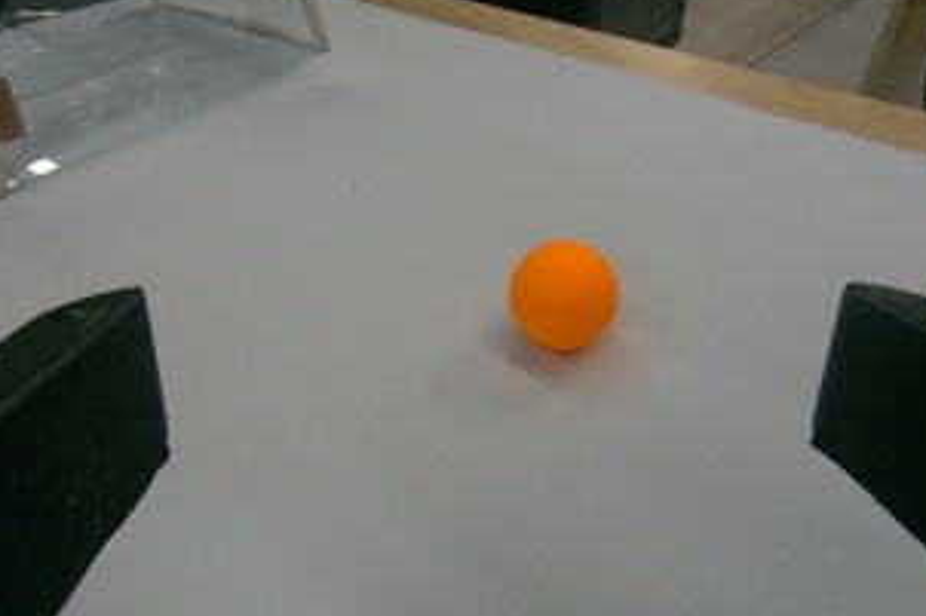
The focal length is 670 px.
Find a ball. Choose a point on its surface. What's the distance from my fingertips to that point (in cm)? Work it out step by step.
Where the fingertips would meet: at (492, 372), depth ~ 11.2 cm
Ball: at (565, 295), depth ~ 23.1 cm
Ahead = object depth - fingertip depth = 23.1 - 11.2 = 11.9 cm
Right of the fingertips ~ 3.5 cm
Down from the fingertips ~ -1.8 cm
Distance = sqrt(ahead**2 + right**2 + down**2) = sqrt(11.9**2 + 3.5**2 + (-1.8)**2) = 12.5 cm
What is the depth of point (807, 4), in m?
2.14
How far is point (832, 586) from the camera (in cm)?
18.3
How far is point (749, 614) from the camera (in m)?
0.18
